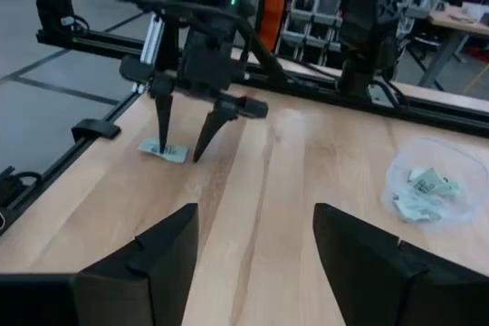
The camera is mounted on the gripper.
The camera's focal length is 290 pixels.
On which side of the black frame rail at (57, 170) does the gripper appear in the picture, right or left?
Right.
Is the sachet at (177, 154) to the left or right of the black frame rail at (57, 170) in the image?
Right.
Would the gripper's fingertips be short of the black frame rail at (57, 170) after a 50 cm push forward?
No.
